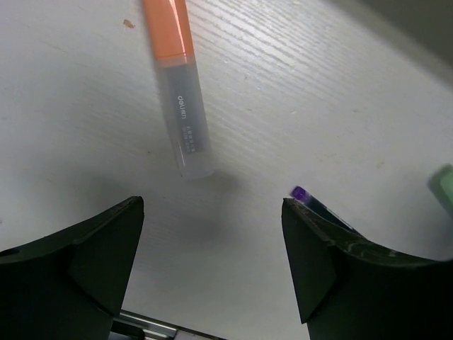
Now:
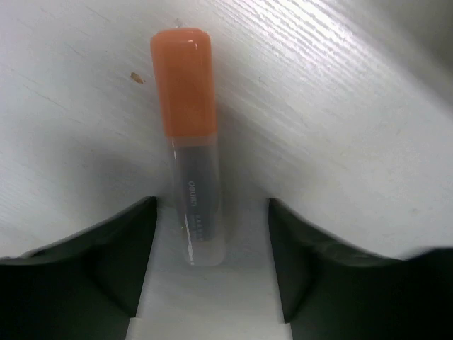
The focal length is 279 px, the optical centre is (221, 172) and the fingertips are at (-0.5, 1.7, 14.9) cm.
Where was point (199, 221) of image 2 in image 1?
[190, 132]
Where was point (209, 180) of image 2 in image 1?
[194, 96]
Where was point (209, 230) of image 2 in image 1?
[200, 143]
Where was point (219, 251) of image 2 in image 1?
[209, 163]
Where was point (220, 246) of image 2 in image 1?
[210, 159]
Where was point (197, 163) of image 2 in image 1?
[182, 80]
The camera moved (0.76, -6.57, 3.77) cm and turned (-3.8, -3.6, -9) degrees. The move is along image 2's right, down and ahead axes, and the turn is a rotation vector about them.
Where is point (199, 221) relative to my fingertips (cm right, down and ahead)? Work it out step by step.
In image 1: (190, 132)
Lens distortion: small
Without the rotation = (190, 132) rotated by (3.8, 3.6, 9) degrees = (215, 110)
Disparity in y = 110 - 221 = -111 px
Pixels from centre = 110 - 172 = -62 px
Depth = (focal length * move down - pixels from centre * move ahead) / disparity = (279 * (-6.57) - (-62) * 3.77) / (-111) = (-1833.03 - (-233.74)) / (-111) = -1599.29 / (-111) = 14.4 cm
Right of the camera = (x - centre x) * depth / focal length = (199 - 221) * 14.4 / 279 = -1.1 cm
Down from the camera = (y - centre y) * depth / focal length = (221 - 172) * 14.4 / 279 = 2.5 cm
Offset = (right, down, depth) - fingertips = (-1.1, 2.5, 14.4) - (-0.5, 1.7, 14.9) = (-0.6, 0.8, -0.5) cm
Would closing now pinch that exact spot? yes
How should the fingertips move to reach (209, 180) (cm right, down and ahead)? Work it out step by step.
In image 1: (194, 96)
Lens distortion: small
Without the rotation = (194, 96) rotated by (3.8, 3.6, 9) degrees = (225, 74)
Disparity in y = 74 - 180 = -106 px
Pixels from centre = 74 - 172 = -98 px
Depth = (focal length * move down - pixels from centre * move ahead) / disparity = (279 * (-6.57) - (-98) * 3.77) / (-106) = (-1833.03 - (-369.46)) / (-106) = -1463.57 / (-106) = 13.8 cm
Right of the camera = (x - centre x) * depth / focal length = (209 - 221) * 13.8 / 279 = -0.6 cm
Down from the camera = (y - centre y) * depth / focal length = (180 - 172) * 13.8 / 279 = 0.4 cm
Offset = (right, down, depth) - fingertips = (-0.6, 0.4, 13.8) - (-0.5, 1.7, 14.9) = (-0.1, -1.3, -1.1) cm
Would closing now pinch that exact spot? maybe
